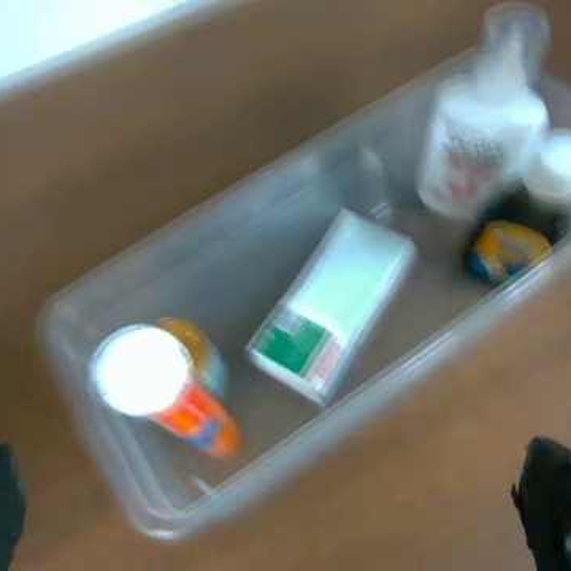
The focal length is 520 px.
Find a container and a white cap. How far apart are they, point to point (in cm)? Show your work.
Container: at (208, 272), depth ≈ 38.3 cm
White cap: at (141, 365), depth ≈ 20.1 cm
Difference in the image plane ≈ 4.2 cm
Depth difference = 38.3 - 20.1 = 18.2 cm
Straight-line distance = sqrt(difference in the image plane^2 + depth difference^2) = sqrt(4.2^2 + 18.2^2) = 18.7 cm
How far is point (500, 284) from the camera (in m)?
0.350
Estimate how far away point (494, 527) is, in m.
0.286
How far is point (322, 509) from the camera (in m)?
0.299
